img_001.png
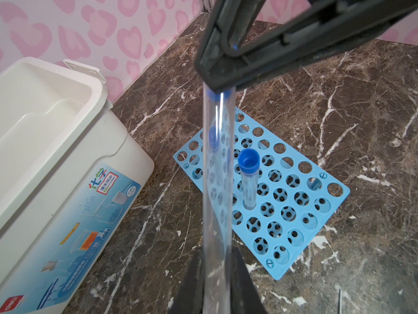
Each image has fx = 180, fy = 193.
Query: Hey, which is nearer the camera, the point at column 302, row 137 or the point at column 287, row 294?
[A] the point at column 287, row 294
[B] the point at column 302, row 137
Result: [A]
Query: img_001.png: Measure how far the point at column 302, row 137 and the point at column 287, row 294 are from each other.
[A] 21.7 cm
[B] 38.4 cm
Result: [A]
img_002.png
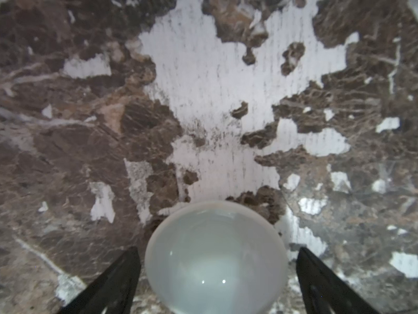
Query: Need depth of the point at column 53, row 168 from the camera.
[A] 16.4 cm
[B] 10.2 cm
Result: [B]
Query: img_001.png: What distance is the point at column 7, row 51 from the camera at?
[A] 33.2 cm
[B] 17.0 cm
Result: [A]
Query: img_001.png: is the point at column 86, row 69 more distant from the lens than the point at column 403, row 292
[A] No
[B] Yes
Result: [B]
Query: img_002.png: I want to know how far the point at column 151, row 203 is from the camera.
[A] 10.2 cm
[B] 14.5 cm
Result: [A]
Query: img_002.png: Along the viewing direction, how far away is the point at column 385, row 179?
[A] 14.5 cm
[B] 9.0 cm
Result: [B]
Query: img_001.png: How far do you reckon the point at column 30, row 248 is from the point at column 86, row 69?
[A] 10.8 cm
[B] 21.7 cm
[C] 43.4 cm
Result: [B]
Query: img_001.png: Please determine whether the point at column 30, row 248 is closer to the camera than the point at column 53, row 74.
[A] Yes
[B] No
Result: [A]
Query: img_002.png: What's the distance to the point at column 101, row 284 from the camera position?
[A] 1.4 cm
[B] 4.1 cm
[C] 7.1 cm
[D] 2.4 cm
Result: [C]
